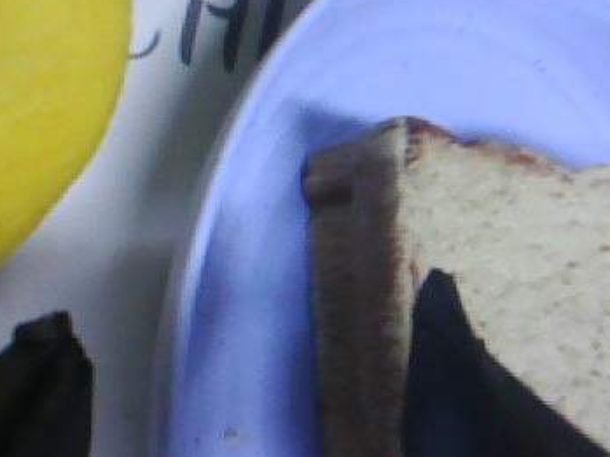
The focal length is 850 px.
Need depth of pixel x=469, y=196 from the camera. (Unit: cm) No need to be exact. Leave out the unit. 16
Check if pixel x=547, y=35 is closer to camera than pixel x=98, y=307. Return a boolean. False
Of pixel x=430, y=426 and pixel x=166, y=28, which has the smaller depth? pixel x=430, y=426
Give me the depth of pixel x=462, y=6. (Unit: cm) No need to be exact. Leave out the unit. 22
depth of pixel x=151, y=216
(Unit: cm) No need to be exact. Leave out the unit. 17
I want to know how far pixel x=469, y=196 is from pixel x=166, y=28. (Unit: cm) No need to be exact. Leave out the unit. 7
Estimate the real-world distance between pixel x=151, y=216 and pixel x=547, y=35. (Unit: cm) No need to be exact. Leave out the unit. 13
